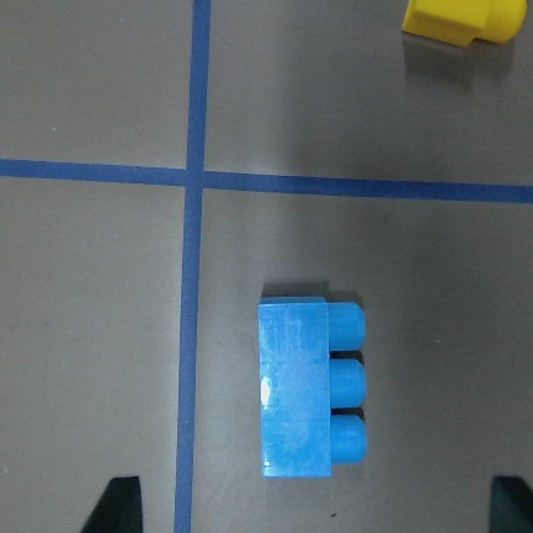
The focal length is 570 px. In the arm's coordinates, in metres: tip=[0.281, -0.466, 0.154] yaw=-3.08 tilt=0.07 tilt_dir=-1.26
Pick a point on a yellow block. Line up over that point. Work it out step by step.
Yellow block: at (453, 14)
Spot straight below the gripper: (305, 377)
Offset right in the picture ≈ 0.076 m
Offset up in the picture ≈ 0.183 m
Picture right, in the arm's axes = (cos(yaw), sin(yaw)) = (cos(-3.08), sin(-3.08)) = (-0.998, -0.062)
Picture up, in the arm's axes = (-sin(yaw), cos(yaw)) = (0.062, -0.998)
Move = offset right × picture right + offset up × picture up = 0.076 × (-0.998, -0.062) + 0.183 × (0.062, -0.998) = (-0.065, -0.187) m
Goal = tip + move = (0.281, -0.466) + (-0.065, -0.187) = (0.216, -0.653) m
Length of the move = √((-0.065)² + (-0.187)²) = 0.198 m
Lined up before moving (within 0.02 m)? 0.198 ≥ 0.02, so no
